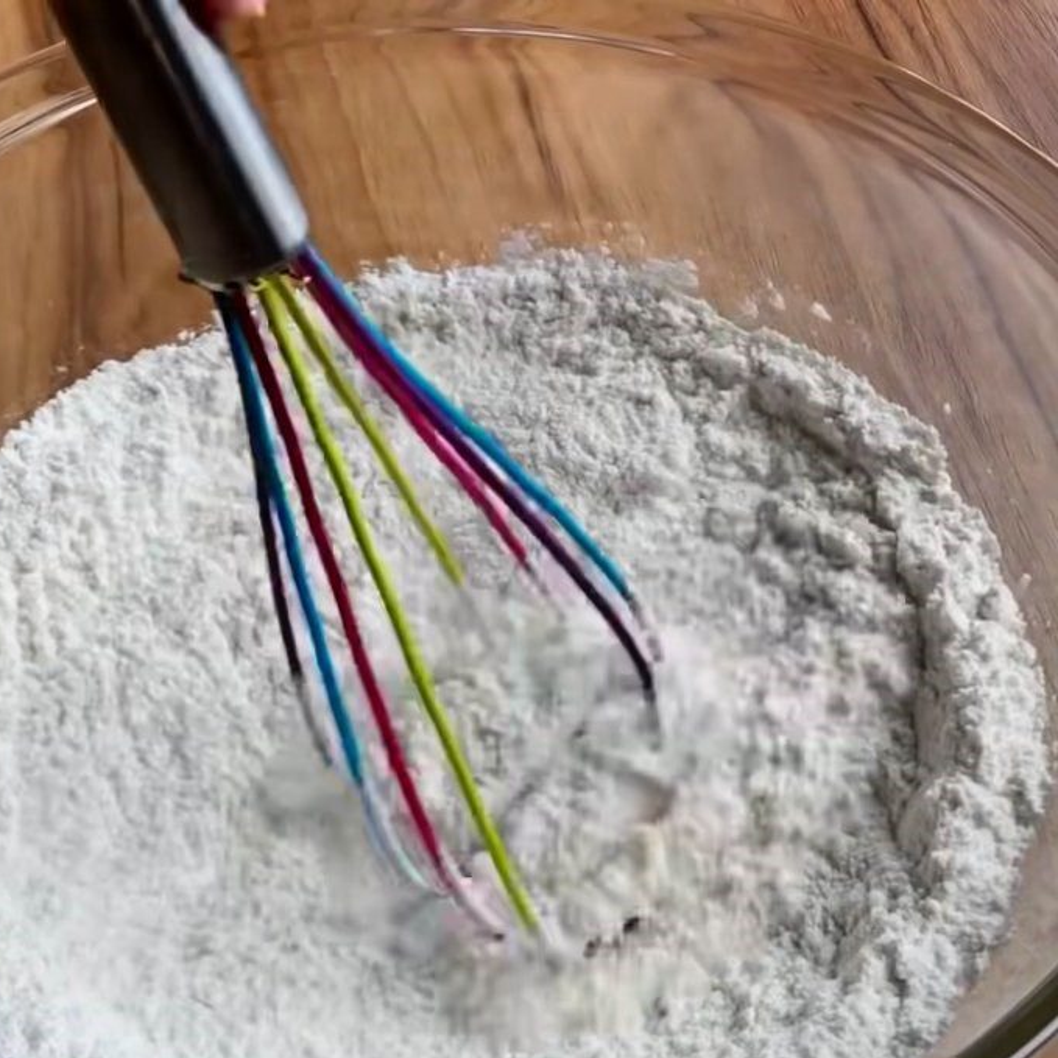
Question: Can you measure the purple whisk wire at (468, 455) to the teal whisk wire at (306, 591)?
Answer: 3.8cm or so.

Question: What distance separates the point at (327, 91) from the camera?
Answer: Approximately 46.0cm.

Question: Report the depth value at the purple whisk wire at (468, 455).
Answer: Close to 39.2cm.

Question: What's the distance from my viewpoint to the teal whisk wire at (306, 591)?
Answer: About 37.4cm from the camera.

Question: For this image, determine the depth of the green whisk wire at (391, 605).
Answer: 35.7cm from the camera.

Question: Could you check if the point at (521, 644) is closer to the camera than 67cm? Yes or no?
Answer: Yes.

